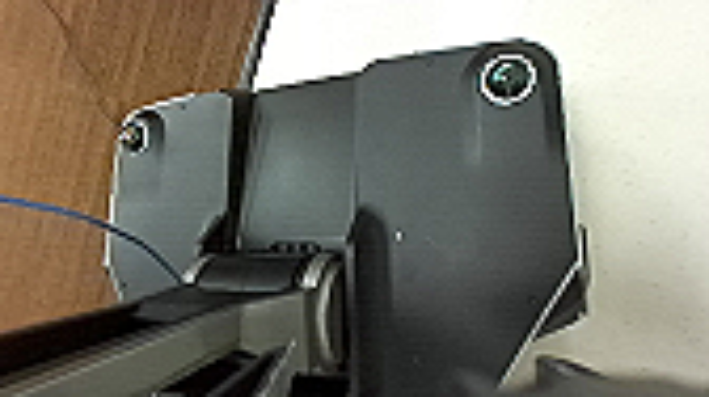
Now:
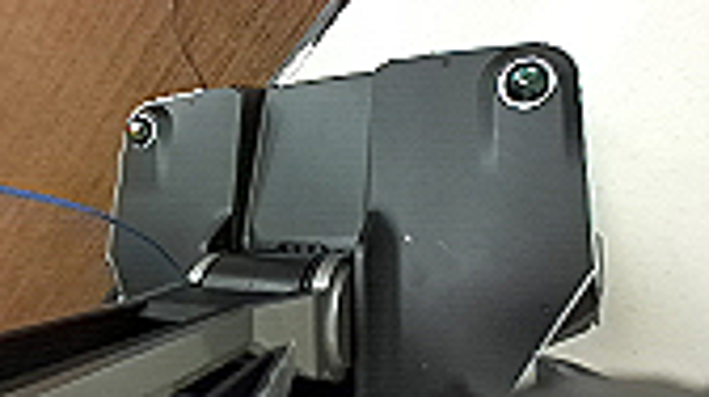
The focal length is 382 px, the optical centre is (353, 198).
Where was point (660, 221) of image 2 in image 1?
[610, 100]
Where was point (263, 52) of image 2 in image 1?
hidden
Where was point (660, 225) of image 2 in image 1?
[612, 103]
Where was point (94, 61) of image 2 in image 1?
[71, 187]
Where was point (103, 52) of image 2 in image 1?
[77, 177]
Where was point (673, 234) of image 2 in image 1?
[627, 105]
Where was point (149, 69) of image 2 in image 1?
hidden
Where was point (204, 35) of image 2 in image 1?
hidden
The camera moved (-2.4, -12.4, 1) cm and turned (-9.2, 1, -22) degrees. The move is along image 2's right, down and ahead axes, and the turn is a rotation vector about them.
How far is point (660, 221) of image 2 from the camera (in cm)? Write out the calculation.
Match in image 1: (610, 100)
Lens distortion: small
Corrected for the turn = (610, 100) rotated by (9.2, -1, 22) degrees = (639, 142)
Shift in y = 142 - 221 = -79 px
Pixels from centre = 142 - 198 = -56 px
Depth = (focal length · move down - pixels from centre · move ahead) / shift = (382 · (-12.4) - (-56) · 1) / (-79) = (-4736.8 - (-56)) / (-79) = -4680.8 / (-79) = 59.3 cm
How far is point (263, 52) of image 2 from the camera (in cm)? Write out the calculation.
Match in image 1: hidden, so can't triangulate
Depth ≈ 82.5 cm
